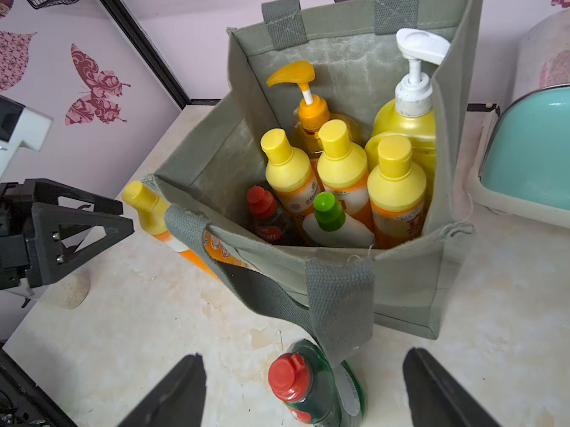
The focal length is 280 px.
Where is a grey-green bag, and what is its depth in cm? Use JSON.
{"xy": [335, 290], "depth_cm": 14.5}
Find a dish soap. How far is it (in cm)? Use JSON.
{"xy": [405, 116], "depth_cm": 27.3}
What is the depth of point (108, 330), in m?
0.53
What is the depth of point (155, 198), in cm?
33.6
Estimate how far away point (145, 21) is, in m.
0.73
